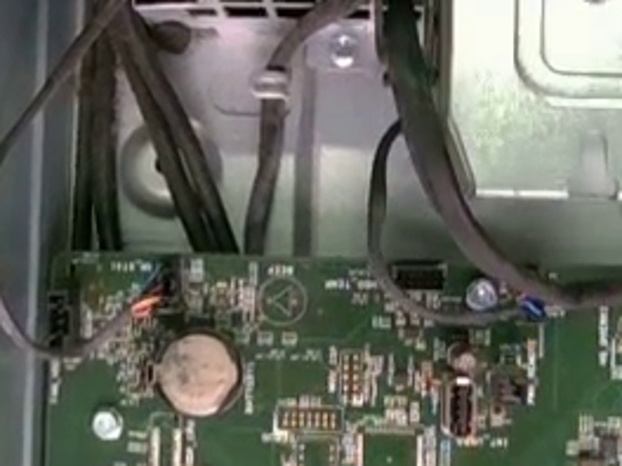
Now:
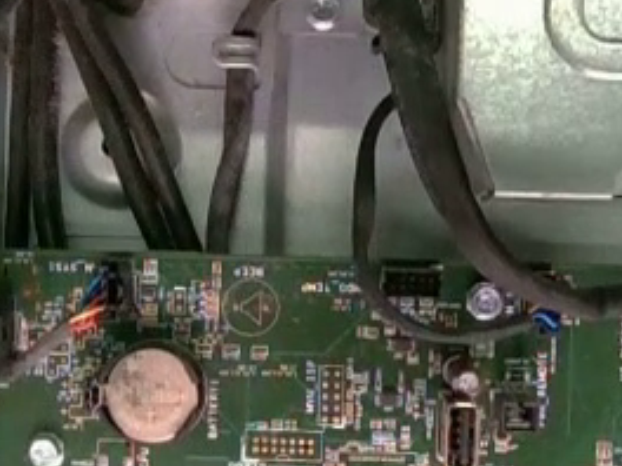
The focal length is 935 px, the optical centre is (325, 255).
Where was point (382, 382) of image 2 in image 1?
[394, 365]
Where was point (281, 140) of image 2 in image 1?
[308, 158]
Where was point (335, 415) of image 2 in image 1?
[354, 393]
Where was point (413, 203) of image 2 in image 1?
[420, 211]
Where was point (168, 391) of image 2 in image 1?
[212, 371]
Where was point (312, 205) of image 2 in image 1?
[334, 213]
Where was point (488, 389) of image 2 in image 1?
[485, 371]
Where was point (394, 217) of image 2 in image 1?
[404, 224]
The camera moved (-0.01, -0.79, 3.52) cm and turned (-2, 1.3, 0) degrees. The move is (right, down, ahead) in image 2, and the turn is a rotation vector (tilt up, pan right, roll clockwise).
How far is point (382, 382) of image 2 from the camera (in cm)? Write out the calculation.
In image 1: (394, 365)
Lens distortion: small
Without the rotation = (394, 365) rotated by (2, -1.3, 0) degrees = (372, 332)
Parallax in y = 332 - 382 = -50 px
Pixels from centre = 332 - 255 = 77 px
Depth = (focal length * move down - pixels from centre * move ahead) / parallax = (935 * (-0.79) - 77 * 3.52) / (-50) = (-738.65 - 271.04) / (-50) = -1009.69 / (-50) = 20.2 cm
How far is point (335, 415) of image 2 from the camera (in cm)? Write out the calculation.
In image 1: (354, 393)
Lens distortion: small
Without the rotation = (354, 393) rotated by (2, -1.3, 0) degrees = (333, 360)
Parallax in y = 360 - 415 = -55 px
Pixels from centre = 360 - 255 = 105 px
Depth = (focal length * move down - pixels from centre * move ahead) / parallax = (935 * (-0.79) - 105 * 3.52) / (-55) = (-738.65 - 369.6) / (-55) = -1108.25 / (-55) = 20.1 cm
